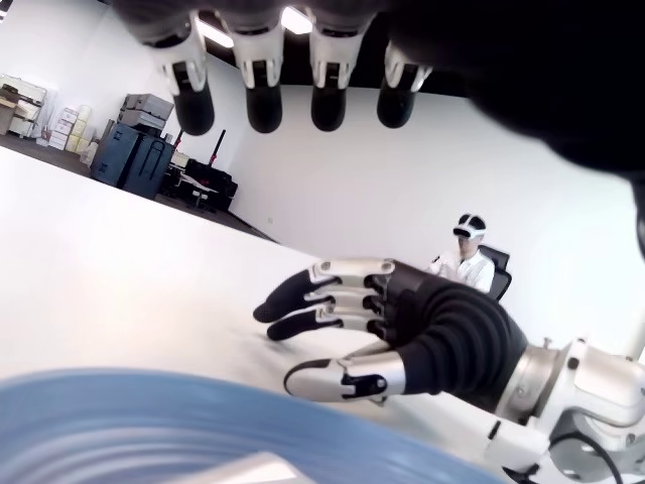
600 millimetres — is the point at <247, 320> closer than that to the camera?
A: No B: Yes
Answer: B
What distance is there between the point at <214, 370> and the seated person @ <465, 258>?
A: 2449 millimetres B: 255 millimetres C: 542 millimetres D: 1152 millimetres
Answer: A
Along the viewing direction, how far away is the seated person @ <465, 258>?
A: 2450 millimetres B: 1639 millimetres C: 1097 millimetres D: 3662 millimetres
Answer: A
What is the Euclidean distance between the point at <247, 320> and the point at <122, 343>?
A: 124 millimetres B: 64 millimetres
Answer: A
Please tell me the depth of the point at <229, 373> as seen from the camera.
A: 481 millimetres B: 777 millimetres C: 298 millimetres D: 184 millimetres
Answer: D
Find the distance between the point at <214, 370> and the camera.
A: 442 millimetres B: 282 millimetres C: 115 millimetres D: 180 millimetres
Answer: D
